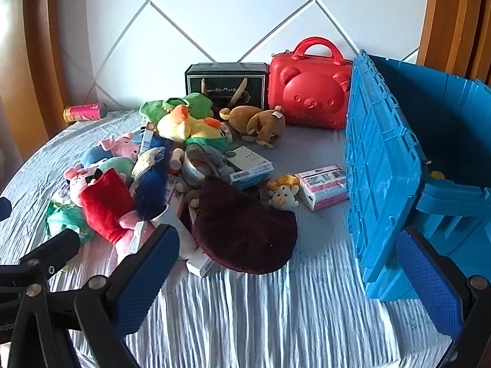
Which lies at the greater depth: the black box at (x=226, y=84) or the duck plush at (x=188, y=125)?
The black box.
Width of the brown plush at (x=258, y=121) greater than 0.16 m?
No.
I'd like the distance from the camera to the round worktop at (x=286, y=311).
37 cm.
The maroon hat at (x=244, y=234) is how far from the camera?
43 cm.
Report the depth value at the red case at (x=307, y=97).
80 cm.
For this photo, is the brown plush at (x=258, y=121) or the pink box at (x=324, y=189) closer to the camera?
The pink box.
